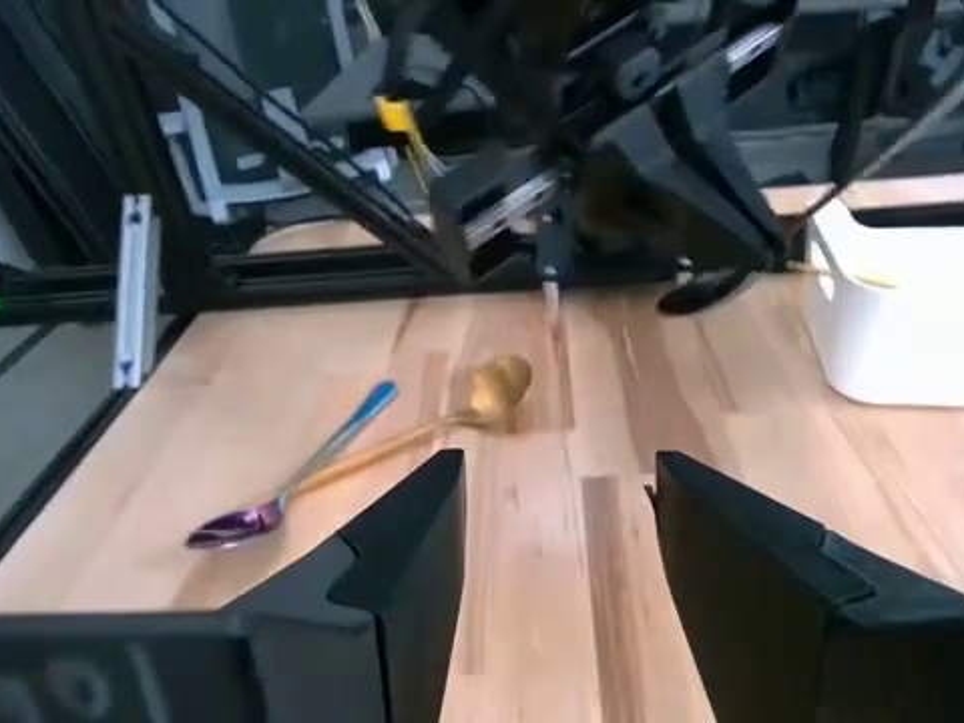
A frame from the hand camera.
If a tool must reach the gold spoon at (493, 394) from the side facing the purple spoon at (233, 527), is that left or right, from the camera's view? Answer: left
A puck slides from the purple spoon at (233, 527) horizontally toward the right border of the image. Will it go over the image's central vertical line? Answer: yes
